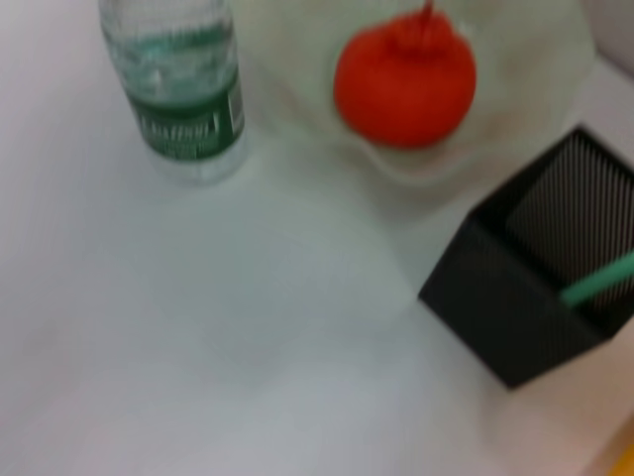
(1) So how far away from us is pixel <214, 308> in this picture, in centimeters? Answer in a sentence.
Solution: The range from the camera to pixel <214, 308> is 32.9 cm.
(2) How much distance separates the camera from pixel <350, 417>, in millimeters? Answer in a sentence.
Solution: From where the picture was taken, pixel <350, 417> is about 307 mm away.
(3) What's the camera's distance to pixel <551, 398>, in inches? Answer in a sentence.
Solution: Pixel <551, 398> sits 12.5 in from the camera.
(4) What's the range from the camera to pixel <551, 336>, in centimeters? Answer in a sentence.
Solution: Pixel <551, 336> lies at roughly 24.9 cm from the camera.
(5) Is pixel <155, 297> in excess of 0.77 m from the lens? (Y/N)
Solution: N.
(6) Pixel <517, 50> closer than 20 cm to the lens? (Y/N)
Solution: N.
